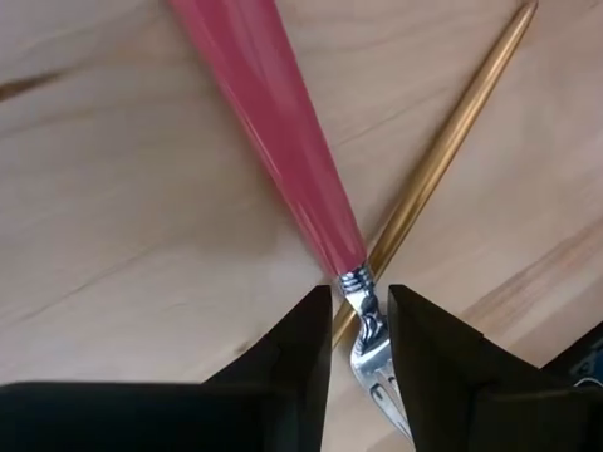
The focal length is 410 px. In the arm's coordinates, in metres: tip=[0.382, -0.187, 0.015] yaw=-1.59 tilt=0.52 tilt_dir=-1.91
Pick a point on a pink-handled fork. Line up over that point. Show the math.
Pink-handled fork: at (290, 150)
Going straight down, the gripper lands at: (338, 280)
Error right in the image: about -0.012 m
Error up in the image: about 0.040 m
Image right, in the arm's axes = (cos(yaw), sin(yaw)) = (cos(-1.59), sin(-1.59)) = (-0.019, -1.000)
Image up, in the arm's axes = (-sin(yaw), cos(yaw)) = (1.000, -0.019)
Move = error right * image right + error up * image up = -0.012 * (-0.019, -1.000) + 0.040 * (1.000, -0.019) = (0.040, 0.011) m
Target = tip + move = (0.382, -0.187) + (0.040, 0.011) = (0.422, -0.176) m
Distance to move = sqrt(0.040^2 + 0.011^2) = 0.041 m
Already lined up (within 0.02 m)? 0.041 >= 0.02, so no
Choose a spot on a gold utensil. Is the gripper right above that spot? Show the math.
Gold utensil: at (455, 138)
Going straight down, the gripper lands at: (338, 280)
Error right in the image: about 0.044 m
Error up in the image: about 0.034 m
Image right, in the arm's axes = (cos(yaw), sin(yaw)) = (cos(-1.59), sin(-1.59)) = (-0.019, -1.000)
Image up, in the arm's axes = (-sin(yaw), cos(yaw)) = (1.000, -0.019)
Move = error right * image right + error up * image up = 0.044 * (-0.019, -1.000) + 0.034 * (1.000, -0.019) = (0.033, -0.045) m
Target = tip + move = (0.382, -0.187) + (0.033, -0.045) = (0.415, -0.232) m
Distance to move = sqrt(0.033^2 + (-0.045)^2) = 0.056 m
Lined up (within 0.02 m)? 0.056 >= 0.02, so no
